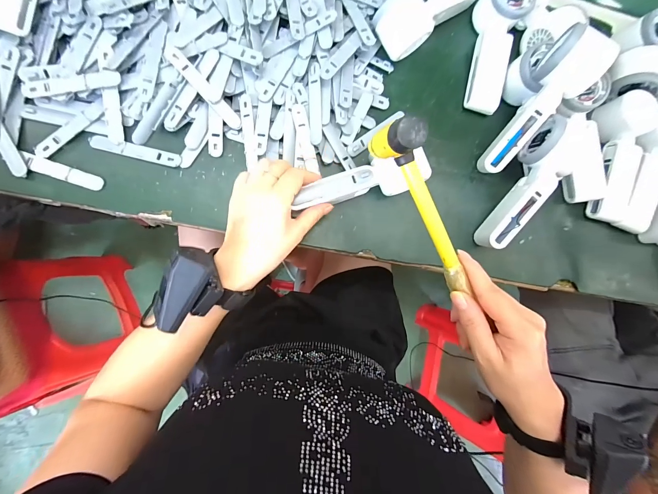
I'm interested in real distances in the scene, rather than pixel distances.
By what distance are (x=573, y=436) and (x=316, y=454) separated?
210 millimetres

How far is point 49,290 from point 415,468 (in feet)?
3.903

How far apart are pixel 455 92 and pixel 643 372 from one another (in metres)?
0.652

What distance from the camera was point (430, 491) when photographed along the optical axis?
0.632ft

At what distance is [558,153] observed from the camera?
0.411 m

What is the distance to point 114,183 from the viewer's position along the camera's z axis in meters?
0.313

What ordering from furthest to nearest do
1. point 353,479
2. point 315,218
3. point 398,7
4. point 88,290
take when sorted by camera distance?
point 88,290 > point 398,7 > point 315,218 > point 353,479

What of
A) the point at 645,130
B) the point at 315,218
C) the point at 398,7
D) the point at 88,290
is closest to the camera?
the point at 315,218

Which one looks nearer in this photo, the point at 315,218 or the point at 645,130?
the point at 315,218

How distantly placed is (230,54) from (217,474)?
1.218ft

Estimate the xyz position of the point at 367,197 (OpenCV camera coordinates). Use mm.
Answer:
(47, -60, 349)

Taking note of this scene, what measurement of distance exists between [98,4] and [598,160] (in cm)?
61.8

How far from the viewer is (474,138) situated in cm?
39.5

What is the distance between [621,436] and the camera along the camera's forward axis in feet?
0.691

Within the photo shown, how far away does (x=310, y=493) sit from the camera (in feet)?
0.564

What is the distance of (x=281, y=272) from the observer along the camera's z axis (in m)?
1.055

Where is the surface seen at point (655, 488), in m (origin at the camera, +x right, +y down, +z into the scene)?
(0.399, 0.294, 0.354)

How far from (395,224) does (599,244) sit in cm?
30.8

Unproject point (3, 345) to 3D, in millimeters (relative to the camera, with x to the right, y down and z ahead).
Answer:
(-584, 176, 520)

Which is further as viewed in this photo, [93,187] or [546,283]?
[546,283]

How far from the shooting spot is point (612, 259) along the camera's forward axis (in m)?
0.409

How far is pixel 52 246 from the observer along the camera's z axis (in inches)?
38.81

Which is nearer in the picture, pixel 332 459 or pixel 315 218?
pixel 332 459
